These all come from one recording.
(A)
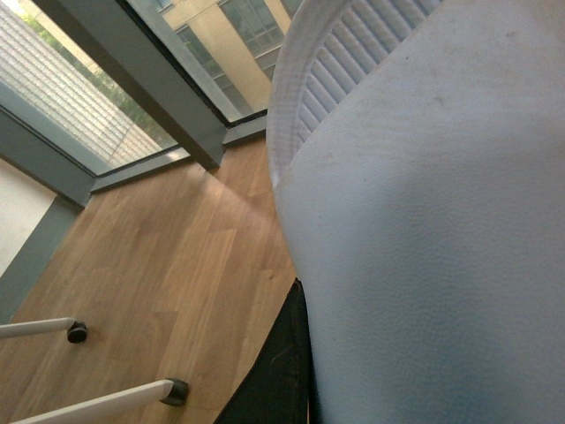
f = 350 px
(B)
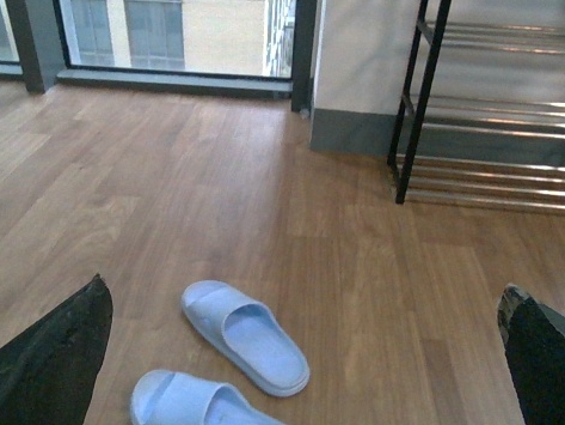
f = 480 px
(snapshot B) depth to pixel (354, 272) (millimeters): 863
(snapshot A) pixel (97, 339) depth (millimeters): 1054
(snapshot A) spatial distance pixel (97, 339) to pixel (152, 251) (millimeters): 306
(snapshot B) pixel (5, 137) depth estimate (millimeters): 1227
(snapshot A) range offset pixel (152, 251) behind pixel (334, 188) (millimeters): 1088
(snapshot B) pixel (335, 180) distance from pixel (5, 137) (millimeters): 878
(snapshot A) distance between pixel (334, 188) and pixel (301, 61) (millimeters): 44
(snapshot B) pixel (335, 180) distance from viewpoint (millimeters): 1133
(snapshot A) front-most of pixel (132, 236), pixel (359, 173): pixel (359, 173)
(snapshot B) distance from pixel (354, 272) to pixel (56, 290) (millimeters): 513
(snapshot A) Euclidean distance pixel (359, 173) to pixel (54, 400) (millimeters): 1264
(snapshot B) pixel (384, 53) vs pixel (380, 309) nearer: pixel (380, 309)
